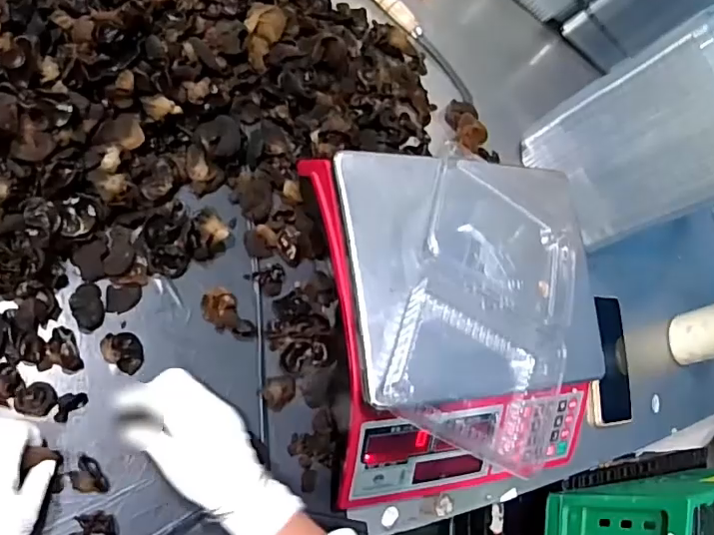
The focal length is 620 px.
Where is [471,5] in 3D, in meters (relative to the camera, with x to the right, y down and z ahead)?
(0.229, -0.441, 0.994)

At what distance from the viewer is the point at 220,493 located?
418 millimetres

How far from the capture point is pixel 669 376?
2.903 feet

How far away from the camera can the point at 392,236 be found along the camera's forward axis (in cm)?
53.6

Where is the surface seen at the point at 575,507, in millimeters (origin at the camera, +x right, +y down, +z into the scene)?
(275, 259, 654)

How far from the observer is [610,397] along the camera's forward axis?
0.773 m

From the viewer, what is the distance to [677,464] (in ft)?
2.859

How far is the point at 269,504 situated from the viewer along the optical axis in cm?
42.1

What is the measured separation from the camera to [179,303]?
535 millimetres

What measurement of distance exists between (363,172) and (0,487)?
0.394 meters

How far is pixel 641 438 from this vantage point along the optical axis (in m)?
0.821

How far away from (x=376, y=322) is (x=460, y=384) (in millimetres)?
94

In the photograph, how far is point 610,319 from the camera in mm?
812

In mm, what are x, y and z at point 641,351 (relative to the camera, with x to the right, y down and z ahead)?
(442, 109, 854)
